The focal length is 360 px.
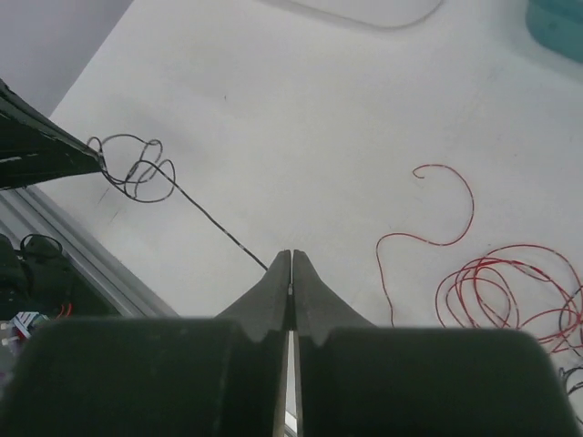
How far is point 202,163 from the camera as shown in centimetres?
48.4

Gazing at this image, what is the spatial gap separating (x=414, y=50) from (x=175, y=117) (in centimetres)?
33.8

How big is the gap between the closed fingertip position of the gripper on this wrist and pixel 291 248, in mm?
266

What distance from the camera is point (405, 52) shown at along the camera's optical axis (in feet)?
1.443

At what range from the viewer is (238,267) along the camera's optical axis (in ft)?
1.408

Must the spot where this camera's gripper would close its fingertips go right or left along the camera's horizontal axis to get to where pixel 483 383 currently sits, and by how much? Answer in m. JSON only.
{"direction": "right", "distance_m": 0.018}

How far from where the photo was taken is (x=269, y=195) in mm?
442

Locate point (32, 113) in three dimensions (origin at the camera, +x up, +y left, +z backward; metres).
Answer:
(0.084, 0.198, -0.267)

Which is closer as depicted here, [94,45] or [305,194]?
[305,194]

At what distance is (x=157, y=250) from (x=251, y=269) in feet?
0.458

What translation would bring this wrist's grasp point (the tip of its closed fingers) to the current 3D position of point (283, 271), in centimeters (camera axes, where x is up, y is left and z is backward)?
(0.1, 0.2, 2.9)

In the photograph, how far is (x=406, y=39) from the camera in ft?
1.456

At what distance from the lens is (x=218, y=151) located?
48.2 centimetres

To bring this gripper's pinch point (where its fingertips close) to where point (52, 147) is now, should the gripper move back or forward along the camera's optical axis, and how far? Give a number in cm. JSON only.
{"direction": "forward", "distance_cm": 12.8}

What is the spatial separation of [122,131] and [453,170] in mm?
472

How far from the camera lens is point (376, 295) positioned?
375 millimetres

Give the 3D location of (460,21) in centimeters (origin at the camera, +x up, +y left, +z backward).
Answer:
(24.7, -20.5, -43.0)

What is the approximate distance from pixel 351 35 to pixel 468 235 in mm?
301

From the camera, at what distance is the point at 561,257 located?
33.6 centimetres

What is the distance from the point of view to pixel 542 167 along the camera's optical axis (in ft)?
1.185

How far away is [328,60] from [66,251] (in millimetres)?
456

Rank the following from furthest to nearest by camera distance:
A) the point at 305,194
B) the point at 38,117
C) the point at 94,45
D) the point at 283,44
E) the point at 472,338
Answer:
the point at 94,45
the point at 283,44
the point at 305,194
the point at 38,117
the point at 472,338

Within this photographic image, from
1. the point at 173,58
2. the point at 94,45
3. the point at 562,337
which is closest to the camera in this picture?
the point at 562,337

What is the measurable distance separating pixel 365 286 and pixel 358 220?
0.241 ft

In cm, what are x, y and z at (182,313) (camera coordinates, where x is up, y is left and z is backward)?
(-11.1, 13.5, -43.5)

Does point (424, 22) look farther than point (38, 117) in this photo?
Yes

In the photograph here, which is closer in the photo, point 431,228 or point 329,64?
point 431,228
